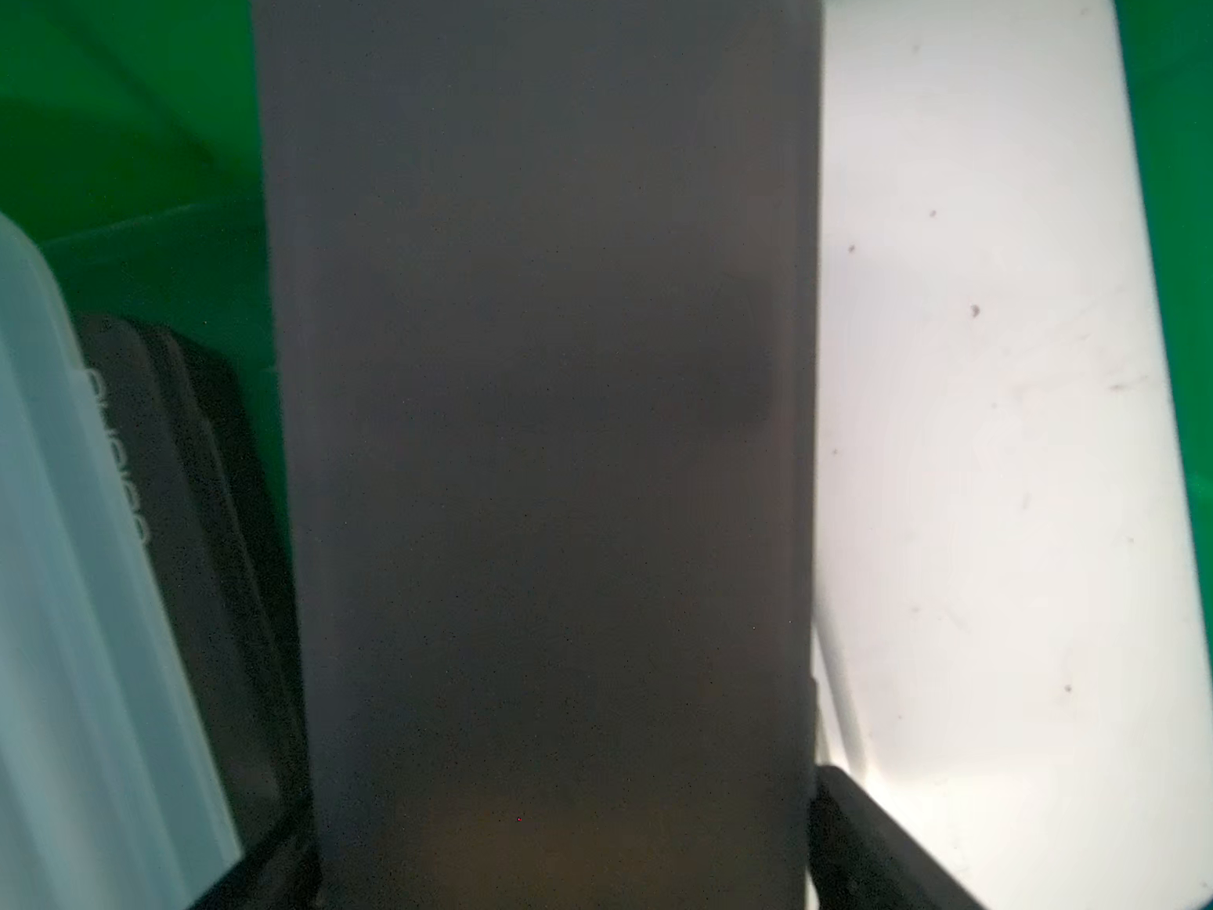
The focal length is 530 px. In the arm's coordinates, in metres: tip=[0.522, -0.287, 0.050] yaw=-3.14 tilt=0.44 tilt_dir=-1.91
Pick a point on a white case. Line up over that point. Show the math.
White case: at (986, 379)
Where the gripper would land: (580, 713)
Gap right in the picture ≈ 0.082 m
Gap up in the picture ≈ 0.064 m
Picture right, in the arm's axes = (cos(yaw), sin(yaw)) = (cos(-3.14), sin(-3.14)) = (-1.000, -0.002)
Picture up, in the arm's axes = (-sin(yaw), cos(yaw)) = (0.002, -1.000)
Move = gap right * picture right + gap up * picture up = 0.082 * (-1.000, -0.002) + 0.064 * (0.002, -1.000) = (-0.082, -0.064) m
Target = tip + move = (0.522, -0.287) + (-0.082, -0.064) = (0.440, -0.351) m
Length of the move = sqrt((-0.082)^2 + (-0.064)^2) = 0.104 m
Lined up to begin with (within 0.02 m)? 0.104 >= 0.02, so no
